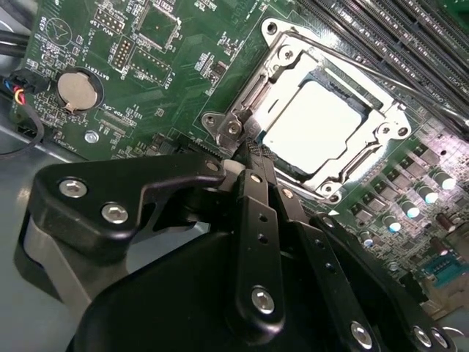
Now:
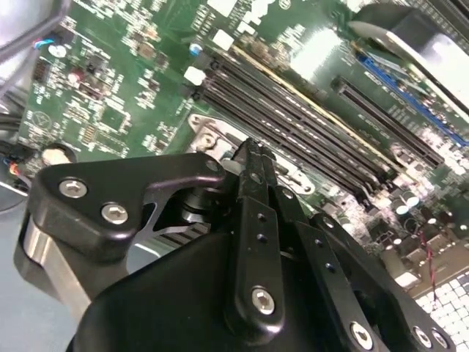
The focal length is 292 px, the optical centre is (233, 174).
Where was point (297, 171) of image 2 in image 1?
[392, 107]
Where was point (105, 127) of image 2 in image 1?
[145, 41]
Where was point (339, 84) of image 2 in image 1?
out of view
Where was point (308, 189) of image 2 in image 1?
[404, 132]
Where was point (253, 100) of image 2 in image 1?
out of view
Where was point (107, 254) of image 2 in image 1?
on the gripper
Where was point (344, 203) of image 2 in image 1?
[444, 152]
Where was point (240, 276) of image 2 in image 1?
on the gripper
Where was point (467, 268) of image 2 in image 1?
out of view
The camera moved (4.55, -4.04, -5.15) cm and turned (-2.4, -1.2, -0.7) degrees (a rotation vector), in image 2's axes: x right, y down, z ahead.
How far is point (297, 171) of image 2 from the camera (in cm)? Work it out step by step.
Same point in image 1: (392, 107)
Lens distortion: small
Corrected for the turn = (392, 107) rotated by (2.4, 1.2, 0.7) degrees = (403, 95)
Shift in x = 403 - 297 = 106 px
Pixels from centre = 403 - 233 = 170 px
Depth = (focal length × move right - pixels from centre × move ahead) / shift = (292 × 4.55 - 170 × (-5.15)) / 106 = (1328.6 - (-875.5)) / 106 = 2204.1 / 106 = 20.8 cm
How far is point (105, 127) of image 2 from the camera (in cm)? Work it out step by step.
Same point in image 1: (145, 41)
Lens distortion: small
Corrected for the turn = (145, 41) rotated by (2.4, 1.2, 0.7) degrees = (152, 26)
Shift in y = 26 - 127 = -101 px
Pixels from centre = 26 - 174 = -148 px
Depth = (focal length × move down - pixels from centre × move ahead) / shift = (292 × (-4.04) - (-148) × (-5.15)) / (-101) = (-1179.68 - 762.2) / (-101) = -1941.88 / (-101) = 19.2 cm
